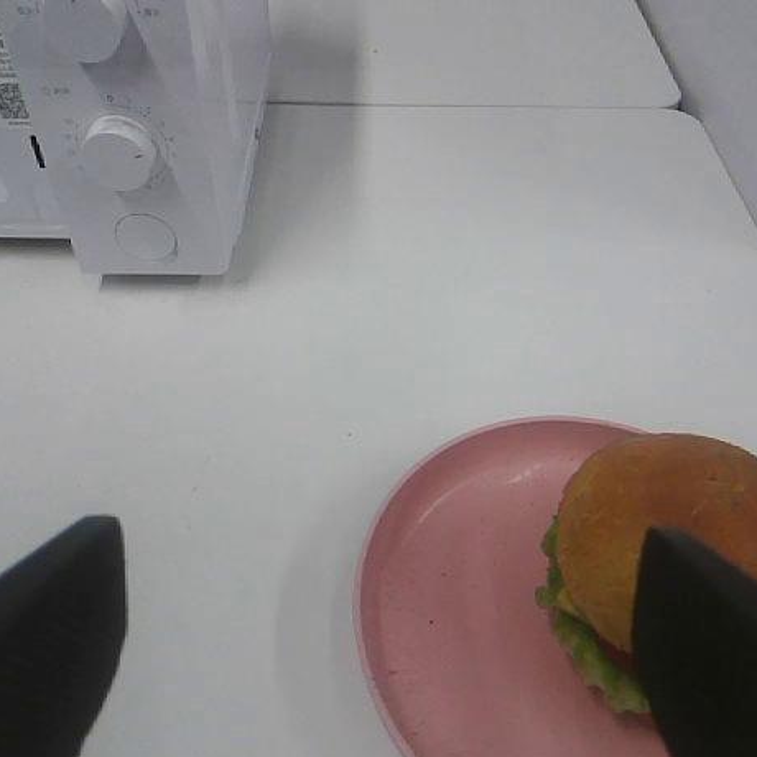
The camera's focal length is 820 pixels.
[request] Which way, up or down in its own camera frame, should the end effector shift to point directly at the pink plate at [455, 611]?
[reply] Down.
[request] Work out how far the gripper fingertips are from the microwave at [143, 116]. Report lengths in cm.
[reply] Roughly 38.0cm.
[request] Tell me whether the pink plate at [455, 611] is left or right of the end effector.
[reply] Right.
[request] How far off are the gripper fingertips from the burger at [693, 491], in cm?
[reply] Roughly 21.1cm.
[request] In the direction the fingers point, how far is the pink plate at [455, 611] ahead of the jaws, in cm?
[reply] Roughly 20.2cm.
